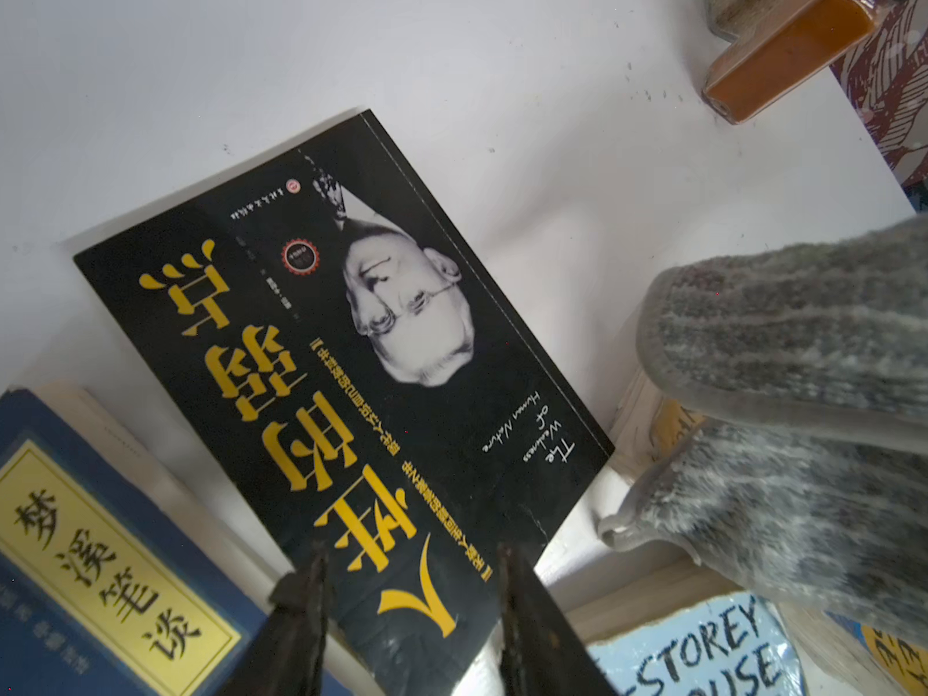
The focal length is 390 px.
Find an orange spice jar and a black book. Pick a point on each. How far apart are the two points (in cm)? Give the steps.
Orange spice jar: at (784, 60), depth ≈ 26.6 cm
Black book: at (337, 361), depth ≈ 17.2 cm
Gap in the image plane ≈ 34.4 cm
Depth gap = 26.6 − 17.2 = 9.4 cm
Straight-line distance = √(gap in the image plane² + depth gap²) = √(34.4² + 9.4²) = 35.7 cm
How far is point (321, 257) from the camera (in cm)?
17.9
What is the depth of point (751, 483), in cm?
13.5
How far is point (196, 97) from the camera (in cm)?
19.2
